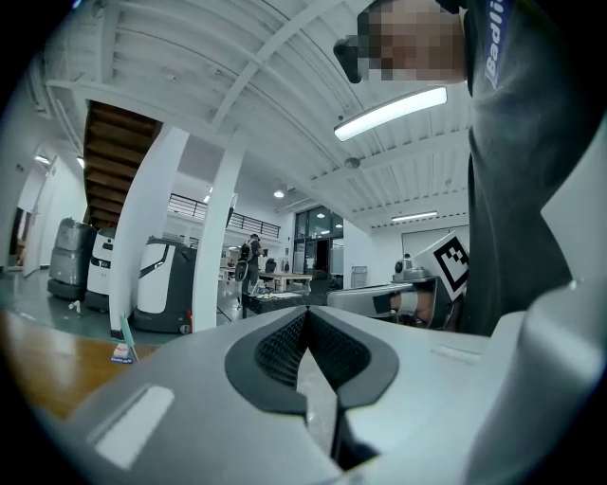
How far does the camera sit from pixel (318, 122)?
About 1450 mm from the camera.
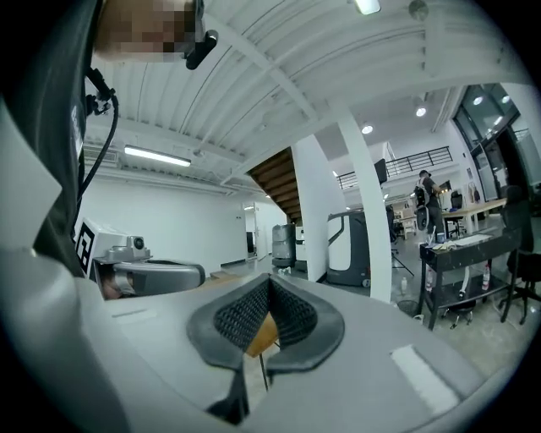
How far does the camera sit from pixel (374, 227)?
About 1024 mm from the camera.
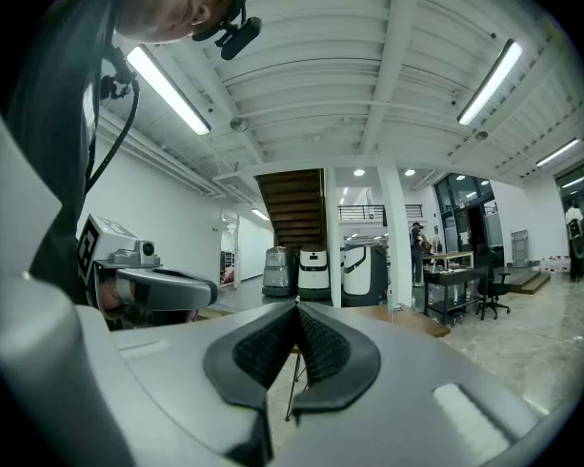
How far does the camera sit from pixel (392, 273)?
About 1752 mm from the camera.
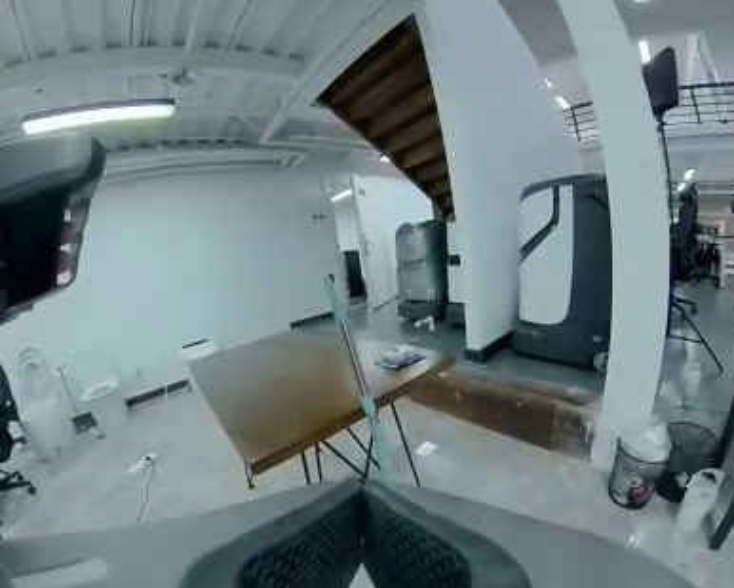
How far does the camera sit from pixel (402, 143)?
About 2891 mm from the camera.
